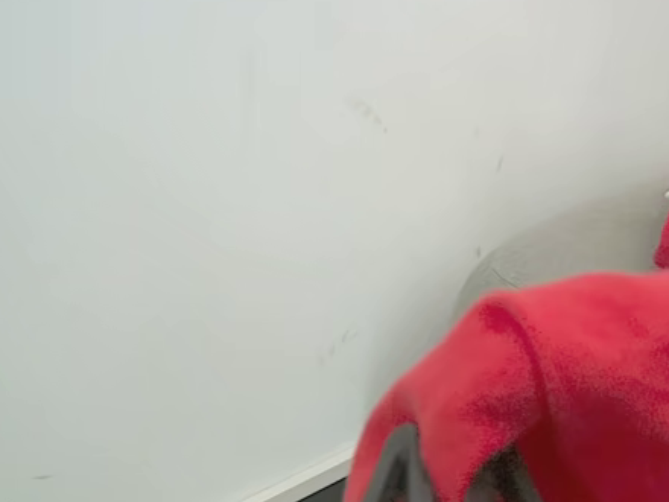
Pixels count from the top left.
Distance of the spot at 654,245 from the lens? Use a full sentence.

The spot at 654,245 sits 588 mm from the camera.

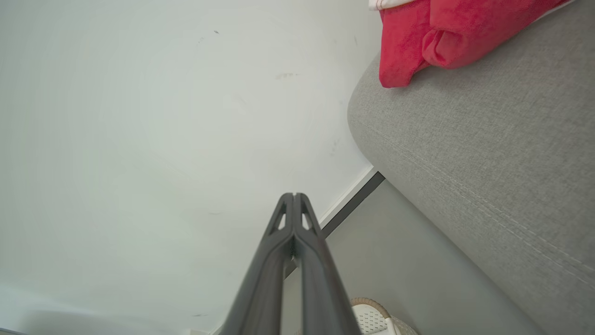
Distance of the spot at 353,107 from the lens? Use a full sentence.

The spot at 353,107 sits 407 mm from the camera.

